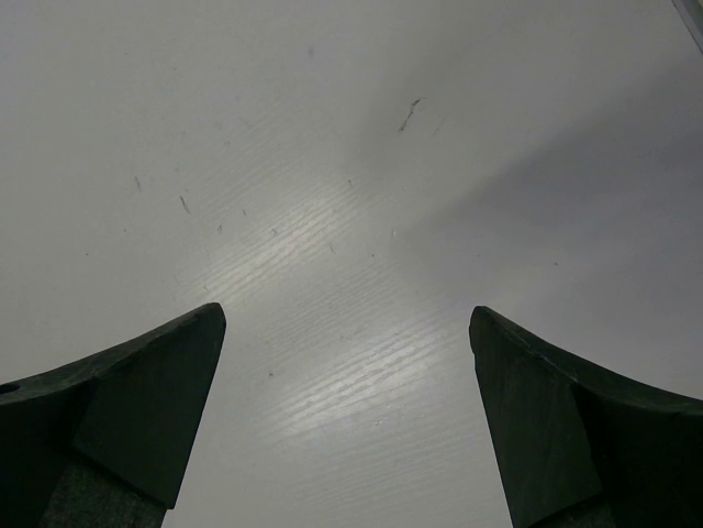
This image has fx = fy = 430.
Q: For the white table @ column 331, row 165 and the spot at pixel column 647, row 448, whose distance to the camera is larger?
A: The white table @ column 331, row 165 is farther.
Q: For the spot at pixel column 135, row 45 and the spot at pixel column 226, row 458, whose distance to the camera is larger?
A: The spot at pixel column 226, row 458 is farther.
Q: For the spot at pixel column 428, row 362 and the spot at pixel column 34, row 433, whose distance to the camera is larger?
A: The spot at pixel column 428, row 362 is farther.
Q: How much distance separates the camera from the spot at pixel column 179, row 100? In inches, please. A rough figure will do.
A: Its depth is about 10 inches.
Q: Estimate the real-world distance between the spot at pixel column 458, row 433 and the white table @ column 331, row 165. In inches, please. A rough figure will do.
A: approx 7 inches
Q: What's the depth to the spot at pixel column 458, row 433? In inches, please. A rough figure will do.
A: Roughly 10 inches.
